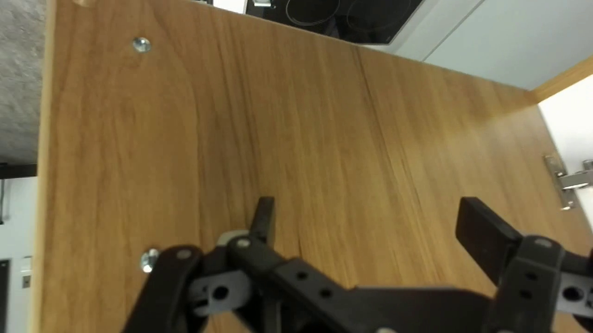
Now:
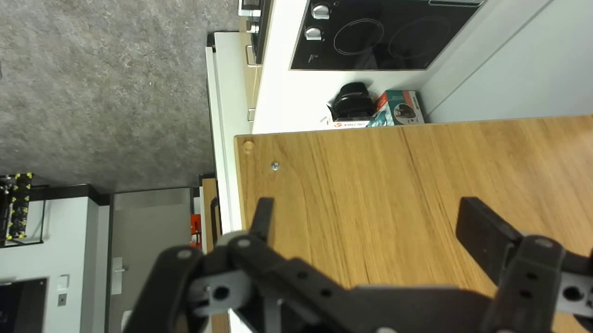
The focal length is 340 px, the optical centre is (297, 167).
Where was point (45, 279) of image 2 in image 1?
[7, 261]
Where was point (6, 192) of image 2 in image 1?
out of view
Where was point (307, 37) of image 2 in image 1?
[255, 3]
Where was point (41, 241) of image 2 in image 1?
[1, 222]
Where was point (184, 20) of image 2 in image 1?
out of view
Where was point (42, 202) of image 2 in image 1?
[1, 181]
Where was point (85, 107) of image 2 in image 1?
[39, 80]
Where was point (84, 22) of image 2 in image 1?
out of view
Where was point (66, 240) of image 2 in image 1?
[29, 221]
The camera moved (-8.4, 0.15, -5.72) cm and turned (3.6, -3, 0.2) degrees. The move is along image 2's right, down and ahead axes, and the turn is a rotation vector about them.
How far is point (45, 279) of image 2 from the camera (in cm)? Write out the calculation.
Same point in image 1: (7, 261)
Lens distortion: small
With the camera's turn undone = (7, 261) rotated by (-3.6, 3, -0.2) degrees = (32, 281)
Disparity in x = 32 − 45 = -13 px
Pixels from centre = 32 − 297 = -265 px
Depth = (focal length × move right − pixels from centre × move ahead) / disparity = (340 × (-8.4) − (-265) × (-5.72)) / (-13) = (-2856 − 1515.8) / (-13) = -4371.8 / (-13) = 336.3 cm
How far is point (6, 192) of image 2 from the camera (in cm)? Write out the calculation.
Same point in image 1: out of view, so can't triangulate
Estimated depth ≈ 333.0 cm
